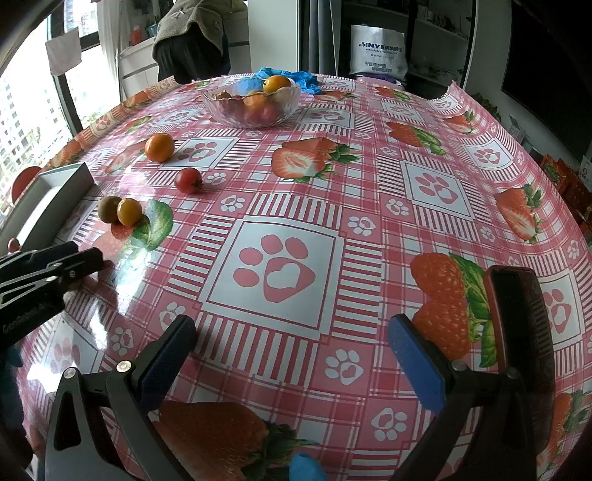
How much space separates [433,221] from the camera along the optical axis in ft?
0.507

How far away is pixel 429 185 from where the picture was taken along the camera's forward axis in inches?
7.13

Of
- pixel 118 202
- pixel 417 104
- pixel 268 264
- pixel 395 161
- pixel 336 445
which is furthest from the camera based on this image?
pixel 417 104

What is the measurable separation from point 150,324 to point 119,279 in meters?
0.048

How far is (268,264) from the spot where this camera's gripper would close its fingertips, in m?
0.033

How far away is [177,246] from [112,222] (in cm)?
8.4

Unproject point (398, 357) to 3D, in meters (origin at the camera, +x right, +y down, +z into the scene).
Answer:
(0.052, 0.050, 0.092)

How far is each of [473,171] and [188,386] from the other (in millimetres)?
351

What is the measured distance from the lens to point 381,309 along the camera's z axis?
115 mm

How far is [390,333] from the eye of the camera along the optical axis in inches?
4.05

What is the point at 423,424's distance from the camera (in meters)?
0.076

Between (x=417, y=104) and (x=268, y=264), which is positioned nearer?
(x=268, y=264)

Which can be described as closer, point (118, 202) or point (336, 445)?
point (336, 445)

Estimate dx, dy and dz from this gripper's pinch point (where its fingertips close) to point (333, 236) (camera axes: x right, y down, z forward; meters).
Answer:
(0.027, -0.047, 0.015)

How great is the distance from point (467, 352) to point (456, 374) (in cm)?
6.4

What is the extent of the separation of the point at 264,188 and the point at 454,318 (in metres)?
0.165

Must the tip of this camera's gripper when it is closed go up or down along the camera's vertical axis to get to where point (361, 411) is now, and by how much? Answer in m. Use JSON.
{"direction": "down", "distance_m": 0.038}

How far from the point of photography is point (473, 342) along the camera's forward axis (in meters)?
0.098

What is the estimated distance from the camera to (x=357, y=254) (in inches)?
5.38

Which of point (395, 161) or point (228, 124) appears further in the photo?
point (228, 124)

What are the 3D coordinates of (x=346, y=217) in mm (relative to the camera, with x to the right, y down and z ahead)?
(39, -25, 154)

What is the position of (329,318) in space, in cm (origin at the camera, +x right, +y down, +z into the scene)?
(2.0, 3.4, 11.4)

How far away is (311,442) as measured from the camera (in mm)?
77

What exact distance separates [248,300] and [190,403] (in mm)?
64

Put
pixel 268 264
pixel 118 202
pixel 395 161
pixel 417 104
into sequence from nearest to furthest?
pixel 268 264, pixel 118 202, pixel 395 161, pixel 417 104

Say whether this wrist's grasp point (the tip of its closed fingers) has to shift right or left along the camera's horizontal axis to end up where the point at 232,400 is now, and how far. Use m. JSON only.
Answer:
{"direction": "left", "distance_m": 0.028}

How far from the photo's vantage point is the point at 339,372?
9.8 cm
